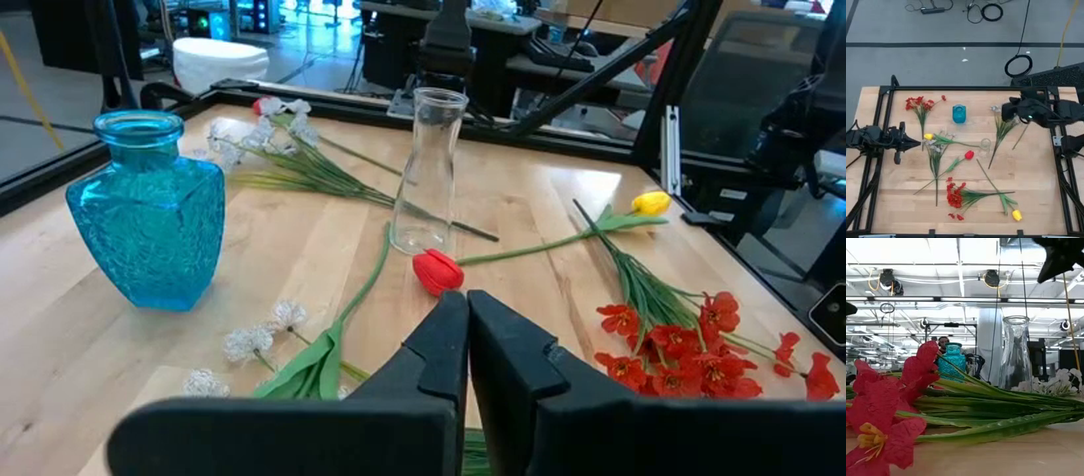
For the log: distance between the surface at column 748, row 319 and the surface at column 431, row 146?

0.329 metres

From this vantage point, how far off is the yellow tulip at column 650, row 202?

0.539 metres

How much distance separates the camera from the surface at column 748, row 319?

0.389 metres

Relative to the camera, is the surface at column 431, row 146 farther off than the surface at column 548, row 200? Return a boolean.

false

